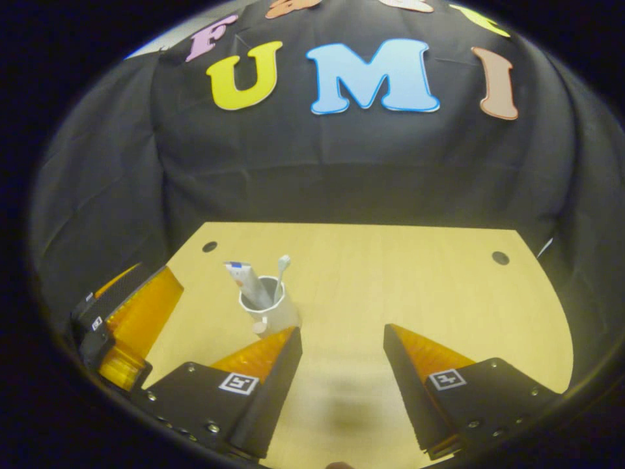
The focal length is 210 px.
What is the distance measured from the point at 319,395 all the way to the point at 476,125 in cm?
82.7

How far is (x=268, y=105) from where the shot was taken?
0.566 metres

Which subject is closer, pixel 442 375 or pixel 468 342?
pixel 442 375

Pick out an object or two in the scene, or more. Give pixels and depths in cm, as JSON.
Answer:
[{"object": "cup", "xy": [268, 311], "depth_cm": 29.3}]

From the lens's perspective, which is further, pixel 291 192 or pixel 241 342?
pixel 291 192

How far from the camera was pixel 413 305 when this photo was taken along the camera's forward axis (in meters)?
0.383

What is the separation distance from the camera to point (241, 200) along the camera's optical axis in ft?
2.780

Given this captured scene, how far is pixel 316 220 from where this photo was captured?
2.602 ft

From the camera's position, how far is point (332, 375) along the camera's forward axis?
0.937 feet

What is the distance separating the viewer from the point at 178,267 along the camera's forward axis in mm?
572

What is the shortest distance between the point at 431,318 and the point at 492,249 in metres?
0.349

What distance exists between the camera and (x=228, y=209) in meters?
0.898

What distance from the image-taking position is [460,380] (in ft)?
0.170

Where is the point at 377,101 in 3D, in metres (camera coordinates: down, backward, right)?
(-0.429, -0.455, 0.166)

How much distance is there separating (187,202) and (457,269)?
1102 millimetres

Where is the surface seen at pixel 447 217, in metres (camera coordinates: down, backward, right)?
(-0.072, -0.604, 0.459)

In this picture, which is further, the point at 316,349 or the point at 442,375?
the point at 316,349

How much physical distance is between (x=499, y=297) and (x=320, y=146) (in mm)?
701
